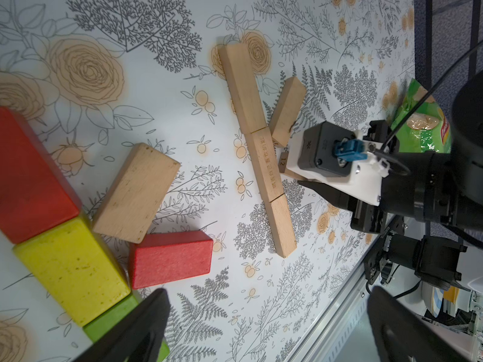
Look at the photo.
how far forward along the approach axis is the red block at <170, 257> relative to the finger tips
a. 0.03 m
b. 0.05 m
b
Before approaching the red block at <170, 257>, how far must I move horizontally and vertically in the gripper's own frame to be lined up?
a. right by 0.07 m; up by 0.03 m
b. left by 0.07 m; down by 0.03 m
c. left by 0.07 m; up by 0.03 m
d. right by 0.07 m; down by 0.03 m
b
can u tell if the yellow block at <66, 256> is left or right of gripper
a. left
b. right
a
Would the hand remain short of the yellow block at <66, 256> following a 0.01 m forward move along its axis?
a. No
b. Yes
b
